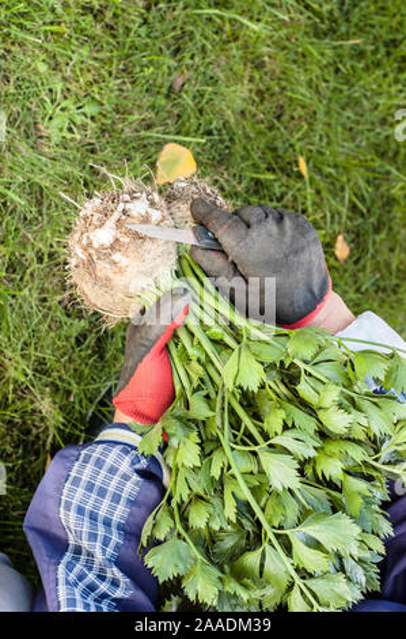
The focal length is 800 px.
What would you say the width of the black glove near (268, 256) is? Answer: Around 0.112 m
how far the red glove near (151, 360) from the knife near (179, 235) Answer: Around 0.127 m
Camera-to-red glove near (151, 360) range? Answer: Around 0.797 m
